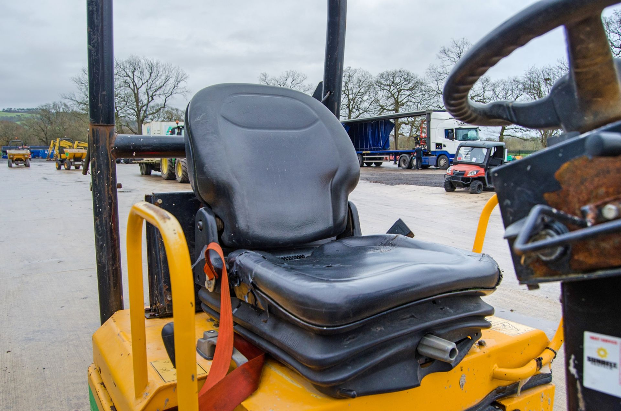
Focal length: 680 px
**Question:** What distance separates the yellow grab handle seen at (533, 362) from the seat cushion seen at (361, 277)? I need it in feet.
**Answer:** Best guess: 1.5 feet.

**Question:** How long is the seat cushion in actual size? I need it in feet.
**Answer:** 1.6 feet end to end.

